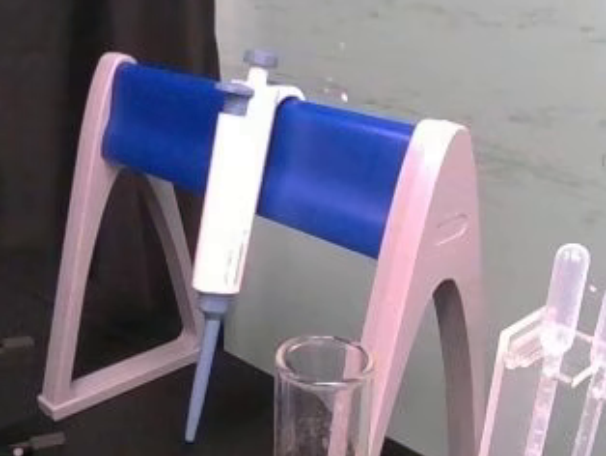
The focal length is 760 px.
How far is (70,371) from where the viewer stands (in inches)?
23.24

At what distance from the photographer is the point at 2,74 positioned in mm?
810

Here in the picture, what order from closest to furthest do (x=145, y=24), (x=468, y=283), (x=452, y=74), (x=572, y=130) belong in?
1. (x=468, y=283)
2. (x=572, y=130)
3. (x=452, y=74)
4. (x=145, y=24)

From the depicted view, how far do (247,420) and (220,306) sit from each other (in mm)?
197

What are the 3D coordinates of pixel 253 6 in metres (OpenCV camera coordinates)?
(-0.062, -0.271, 0.944)

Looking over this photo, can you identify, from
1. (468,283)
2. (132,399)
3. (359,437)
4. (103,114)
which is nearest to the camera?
(359,437)

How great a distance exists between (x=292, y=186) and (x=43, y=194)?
21.56 inches

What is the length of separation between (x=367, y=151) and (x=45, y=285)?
1.678 feet

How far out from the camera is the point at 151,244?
40.24 inches

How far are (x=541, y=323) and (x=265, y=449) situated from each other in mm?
277

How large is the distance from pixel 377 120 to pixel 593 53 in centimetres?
38.8

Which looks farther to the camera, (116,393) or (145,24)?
(145,24)

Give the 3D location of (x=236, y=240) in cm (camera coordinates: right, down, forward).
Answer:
(-3.8, 0.7, 42.7)

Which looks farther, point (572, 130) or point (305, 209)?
point (572, 130)

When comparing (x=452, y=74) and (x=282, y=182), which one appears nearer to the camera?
(x=282, y=182)

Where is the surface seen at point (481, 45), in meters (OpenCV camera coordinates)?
(0.175, -0.179, 0.768)

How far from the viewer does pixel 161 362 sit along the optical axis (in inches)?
26.09

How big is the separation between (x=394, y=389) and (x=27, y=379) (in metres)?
0.370

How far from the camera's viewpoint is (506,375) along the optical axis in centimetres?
36.4

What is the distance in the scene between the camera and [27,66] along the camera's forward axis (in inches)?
32.51

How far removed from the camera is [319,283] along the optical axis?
99.1cm

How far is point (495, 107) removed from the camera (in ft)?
2.544

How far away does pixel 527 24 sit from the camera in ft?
2.403
